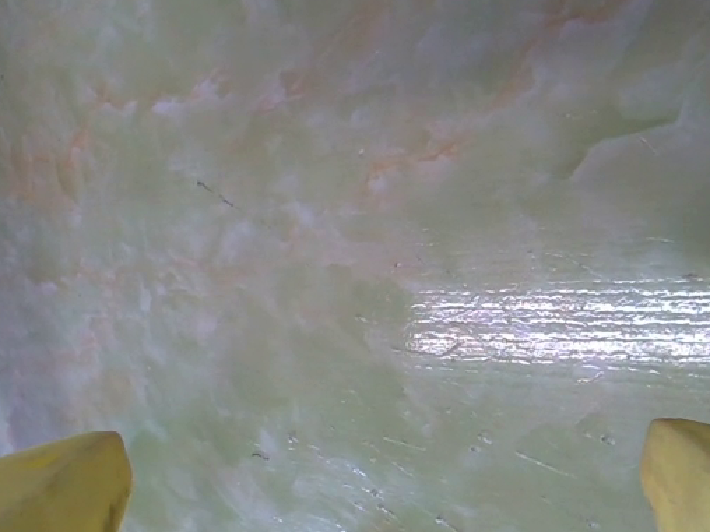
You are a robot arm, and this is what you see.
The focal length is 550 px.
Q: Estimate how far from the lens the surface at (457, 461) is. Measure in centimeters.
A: I'd estimate 18.3 cm.
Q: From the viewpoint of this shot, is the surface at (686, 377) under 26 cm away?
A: Yes.
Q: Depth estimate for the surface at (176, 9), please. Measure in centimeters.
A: Approximately 17.9 cm.
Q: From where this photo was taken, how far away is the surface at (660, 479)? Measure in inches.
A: About 3.5 in.
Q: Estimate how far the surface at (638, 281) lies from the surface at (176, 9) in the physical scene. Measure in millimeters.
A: Straight line: 164 mm.
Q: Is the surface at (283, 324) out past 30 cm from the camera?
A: No.
